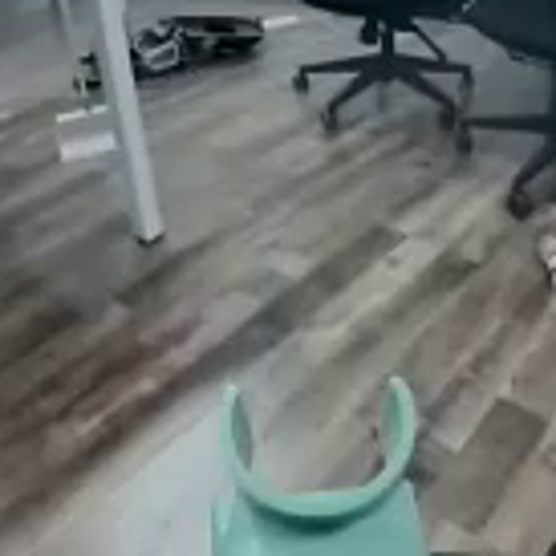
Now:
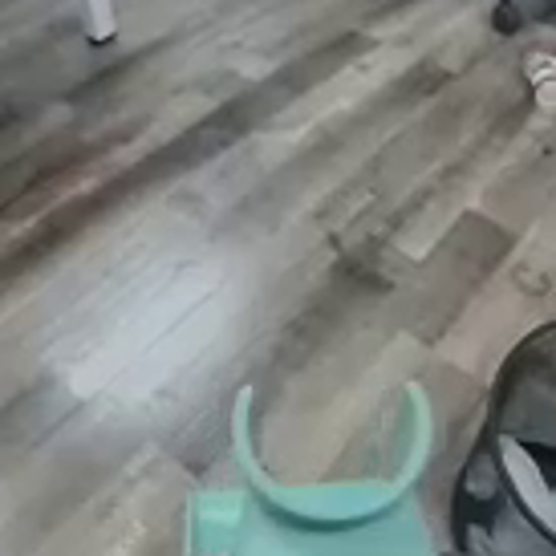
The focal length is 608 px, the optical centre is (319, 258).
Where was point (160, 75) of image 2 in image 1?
[207, 275]
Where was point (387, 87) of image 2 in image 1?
[416, 280]
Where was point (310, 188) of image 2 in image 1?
[353, 385]
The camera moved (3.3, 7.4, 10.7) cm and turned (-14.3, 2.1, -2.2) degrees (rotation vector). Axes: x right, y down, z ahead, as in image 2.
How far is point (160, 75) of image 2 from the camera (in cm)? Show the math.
Match in image 1: (207, 275)
Lens distortion: too large to triangulate
Estimated depth ~ 122.3 cm
